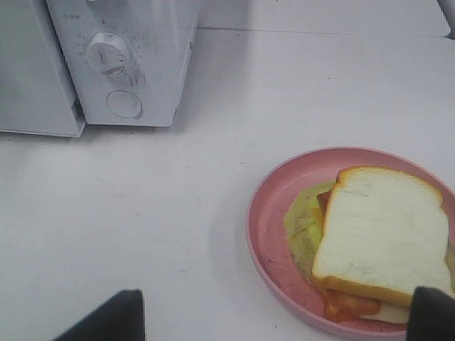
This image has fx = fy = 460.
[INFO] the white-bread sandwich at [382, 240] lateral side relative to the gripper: right
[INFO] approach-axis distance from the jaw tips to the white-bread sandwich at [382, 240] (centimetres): 24
